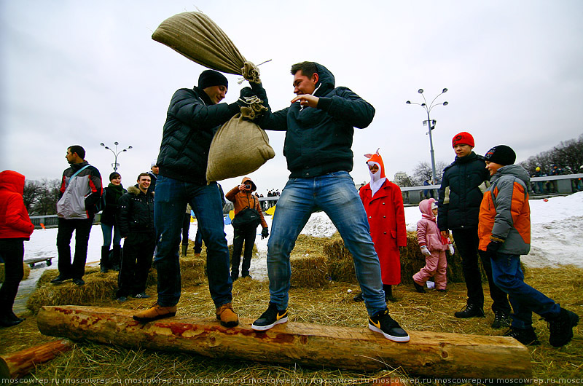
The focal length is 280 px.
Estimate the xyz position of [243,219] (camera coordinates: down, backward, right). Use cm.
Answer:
(59, -610, -105)

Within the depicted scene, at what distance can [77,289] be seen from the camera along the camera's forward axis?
14.1 feet

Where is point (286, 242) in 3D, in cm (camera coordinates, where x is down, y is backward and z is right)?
(38, -212, -4)

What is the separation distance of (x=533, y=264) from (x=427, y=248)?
12.3ft

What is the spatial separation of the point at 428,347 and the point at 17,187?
529 cm

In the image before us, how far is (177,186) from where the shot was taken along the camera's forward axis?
2.34 metres

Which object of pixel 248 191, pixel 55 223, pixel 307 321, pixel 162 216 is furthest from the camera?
pixel 55 223

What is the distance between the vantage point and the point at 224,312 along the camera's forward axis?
2.22 metres

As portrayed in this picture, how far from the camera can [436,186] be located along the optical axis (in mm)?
16750

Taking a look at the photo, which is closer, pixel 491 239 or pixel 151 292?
pixel 491 239

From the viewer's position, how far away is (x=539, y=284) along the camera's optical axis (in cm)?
505

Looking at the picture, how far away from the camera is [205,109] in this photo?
2.21m

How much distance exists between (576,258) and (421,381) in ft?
25.5

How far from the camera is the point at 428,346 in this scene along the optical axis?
5.96ft

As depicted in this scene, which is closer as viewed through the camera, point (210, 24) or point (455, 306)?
point (210, 24)

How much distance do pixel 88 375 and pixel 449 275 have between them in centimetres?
573

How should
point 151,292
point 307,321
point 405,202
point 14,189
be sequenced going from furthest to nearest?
point 405,202 → point 151,292 → point 14,189 → point 307,321

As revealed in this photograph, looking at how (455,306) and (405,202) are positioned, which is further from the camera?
(405,202)

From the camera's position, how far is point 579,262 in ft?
21.7

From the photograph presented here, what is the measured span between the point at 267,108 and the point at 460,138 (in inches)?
108

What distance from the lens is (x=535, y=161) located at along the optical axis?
1925 inches

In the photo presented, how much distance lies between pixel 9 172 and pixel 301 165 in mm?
4252

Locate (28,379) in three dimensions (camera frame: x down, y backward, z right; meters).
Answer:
(1.45, -2.16, -2.05)
